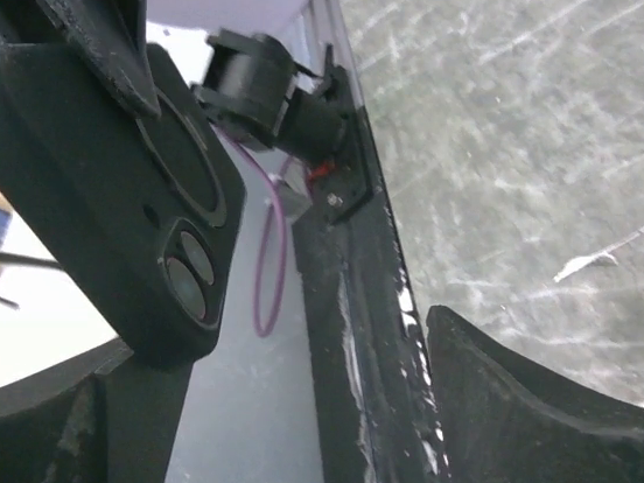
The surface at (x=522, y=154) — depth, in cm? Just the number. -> 33.6
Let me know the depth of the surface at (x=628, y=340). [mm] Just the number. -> 247
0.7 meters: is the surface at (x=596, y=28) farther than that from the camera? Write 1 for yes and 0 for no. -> 0
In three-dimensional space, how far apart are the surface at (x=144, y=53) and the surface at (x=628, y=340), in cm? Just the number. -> 24.9
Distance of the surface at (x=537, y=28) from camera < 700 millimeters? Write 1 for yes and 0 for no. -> 1
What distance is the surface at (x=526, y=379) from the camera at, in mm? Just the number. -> 87
